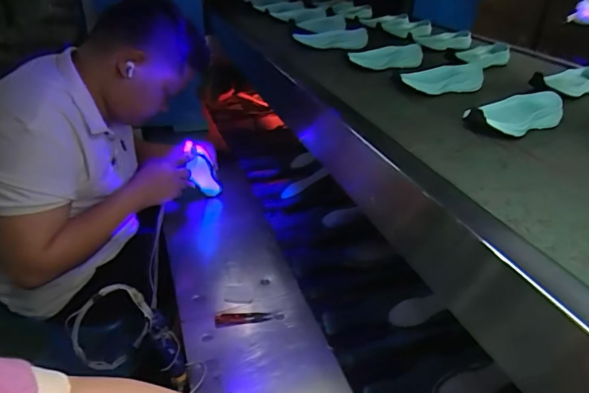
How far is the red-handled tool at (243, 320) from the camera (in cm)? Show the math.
Opposite edges: (214, 320), (272, 314)
Real size across the view: about 10.9 cm
Apparent size = sqrt((272 - 214)^2 + (320 - 314)^2) = 58 px
Focal length: about 440 px
Distance = focal length * real size / apparent size = 440 * 10.9 / 58 = 82.7 cm
